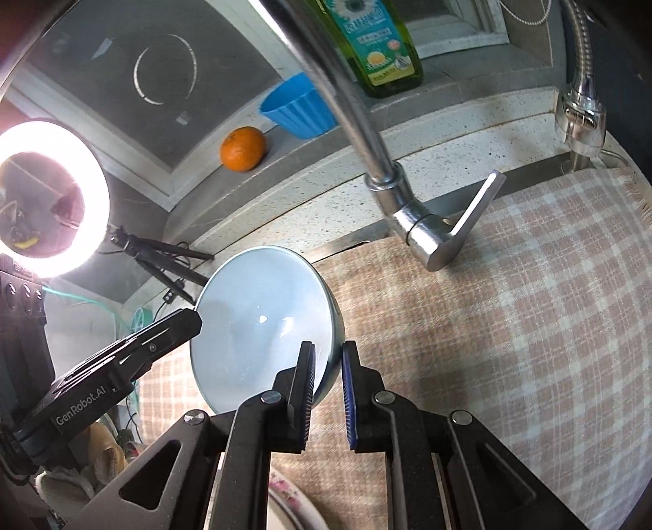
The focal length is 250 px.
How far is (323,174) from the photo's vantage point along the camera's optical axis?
1.098 feet

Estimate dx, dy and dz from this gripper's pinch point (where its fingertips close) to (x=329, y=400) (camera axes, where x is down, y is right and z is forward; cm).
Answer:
(7.2, 0.0, 8.7)

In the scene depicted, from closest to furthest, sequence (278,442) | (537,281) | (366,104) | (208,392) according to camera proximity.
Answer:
(278,442) < (208,392) < (537,281) < (366,104)

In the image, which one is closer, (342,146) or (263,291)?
(263,291)

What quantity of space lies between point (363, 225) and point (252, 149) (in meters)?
0.188

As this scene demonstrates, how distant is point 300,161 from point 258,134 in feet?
0.246

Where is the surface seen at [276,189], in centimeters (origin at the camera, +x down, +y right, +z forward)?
(-14.0, -7.7, 35.1)

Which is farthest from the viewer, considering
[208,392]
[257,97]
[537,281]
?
[257,97]

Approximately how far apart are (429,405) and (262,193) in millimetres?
354

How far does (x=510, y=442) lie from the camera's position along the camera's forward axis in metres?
0.129

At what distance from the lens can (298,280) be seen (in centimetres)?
14.7

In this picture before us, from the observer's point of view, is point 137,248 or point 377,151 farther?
point 137,248

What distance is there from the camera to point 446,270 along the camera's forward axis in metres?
0.207

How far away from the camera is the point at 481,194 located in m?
0.145

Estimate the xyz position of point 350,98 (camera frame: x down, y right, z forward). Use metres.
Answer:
(-0.110, 0.013, 0.120)

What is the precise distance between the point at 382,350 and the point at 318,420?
0.299 ft

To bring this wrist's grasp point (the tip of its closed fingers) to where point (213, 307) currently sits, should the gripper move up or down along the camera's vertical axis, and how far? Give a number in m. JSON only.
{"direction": "up", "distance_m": 0.020}

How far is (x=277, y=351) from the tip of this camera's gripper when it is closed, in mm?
46

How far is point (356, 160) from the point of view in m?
0.319

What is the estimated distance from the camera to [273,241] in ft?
1.257

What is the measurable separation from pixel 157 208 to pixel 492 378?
0.633m

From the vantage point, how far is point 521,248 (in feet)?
0.577

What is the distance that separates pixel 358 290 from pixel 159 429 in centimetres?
44.1

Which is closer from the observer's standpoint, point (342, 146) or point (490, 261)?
point (490, 261)

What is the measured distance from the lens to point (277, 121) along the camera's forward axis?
0.883ft

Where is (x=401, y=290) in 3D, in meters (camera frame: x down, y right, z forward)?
(0.006, 0.067, 0.222)

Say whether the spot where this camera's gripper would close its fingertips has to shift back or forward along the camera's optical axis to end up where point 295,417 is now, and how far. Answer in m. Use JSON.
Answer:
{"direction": "back", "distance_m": 0.058}
